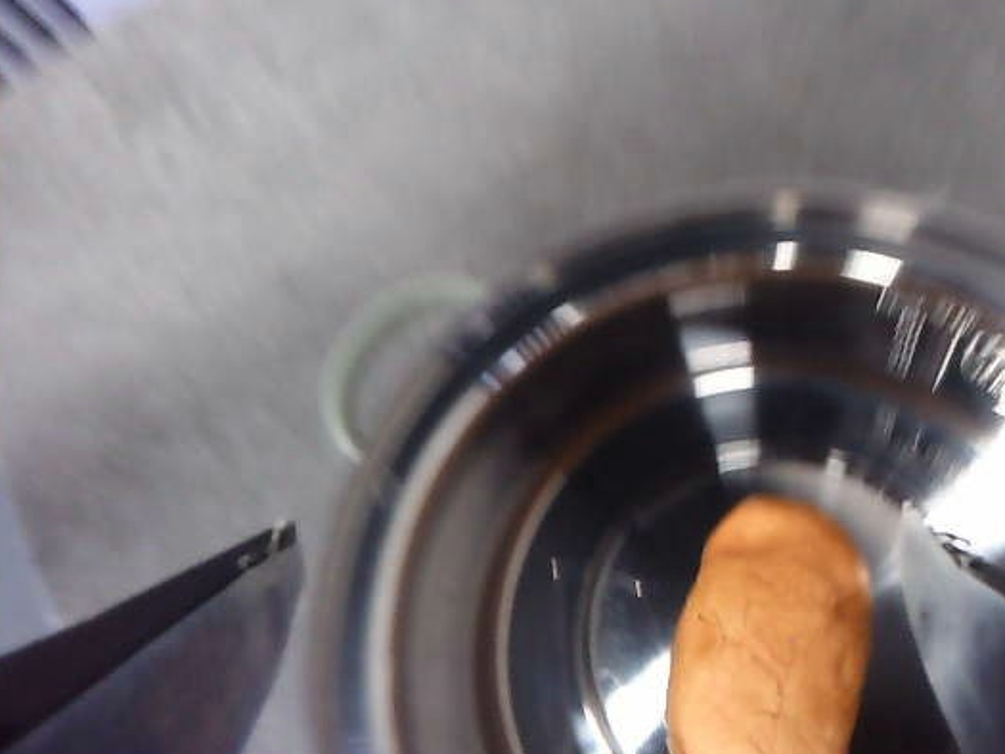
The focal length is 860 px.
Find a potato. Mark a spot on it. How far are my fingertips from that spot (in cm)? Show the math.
Where the fingertips would meet: pixel (607, 546), depth ≈ 13.4 cm
Potato: pixel (770, 651), depth ≈ 22.8 cm
Forward = object depth - fingertip depth = 22.8 - 13.4 = 9.4 cm
Right of the fingertips ≈ 4.3 cm
Down from the fingertips ≈ 4.6 cm
Total distance = sqrt(forward^2 + right^2 + down^2) = sqrt(9.4^2 + 4.3^2 + 4.6^2) = 11.3 cm
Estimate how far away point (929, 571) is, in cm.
12.4
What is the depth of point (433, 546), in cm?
25.2
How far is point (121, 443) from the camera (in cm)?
43.5
